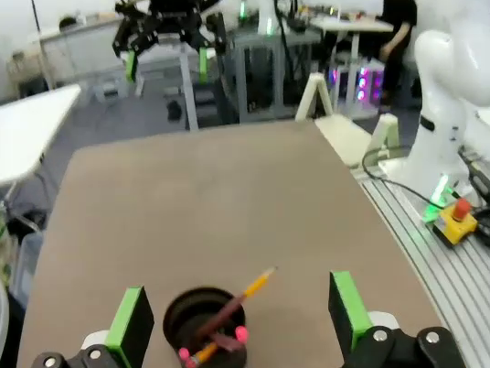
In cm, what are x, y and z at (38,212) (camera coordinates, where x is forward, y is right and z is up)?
(195.1, -140.7, -18.2)

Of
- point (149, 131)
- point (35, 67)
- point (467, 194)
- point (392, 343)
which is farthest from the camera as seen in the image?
point (35, 67)

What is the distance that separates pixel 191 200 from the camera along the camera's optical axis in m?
0.597

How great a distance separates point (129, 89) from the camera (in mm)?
3410

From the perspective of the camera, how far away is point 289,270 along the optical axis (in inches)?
18.58

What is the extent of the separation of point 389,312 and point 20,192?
2.608 meters

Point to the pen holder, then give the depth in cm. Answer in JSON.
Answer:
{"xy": [208, 332], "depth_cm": 31.9}

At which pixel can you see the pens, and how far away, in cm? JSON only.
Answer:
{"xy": [230, 309], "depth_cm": 31.1}

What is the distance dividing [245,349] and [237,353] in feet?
0.128

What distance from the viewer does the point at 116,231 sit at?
0.540m

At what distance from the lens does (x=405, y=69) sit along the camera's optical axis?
2744mm

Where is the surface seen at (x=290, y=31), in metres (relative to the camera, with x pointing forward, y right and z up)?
(2.260, 0.345, 1.121)

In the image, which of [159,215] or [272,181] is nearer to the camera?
[159,215]

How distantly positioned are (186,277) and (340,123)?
3.161 ft

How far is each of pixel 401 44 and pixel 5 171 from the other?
2938mm

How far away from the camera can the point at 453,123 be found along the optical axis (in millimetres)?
622

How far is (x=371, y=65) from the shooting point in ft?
8.223

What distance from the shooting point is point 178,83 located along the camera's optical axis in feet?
11.380

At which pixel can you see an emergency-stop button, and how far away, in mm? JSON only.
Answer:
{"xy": [456, 220], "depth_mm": 628}

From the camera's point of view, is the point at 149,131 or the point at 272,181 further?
the point at 149,131
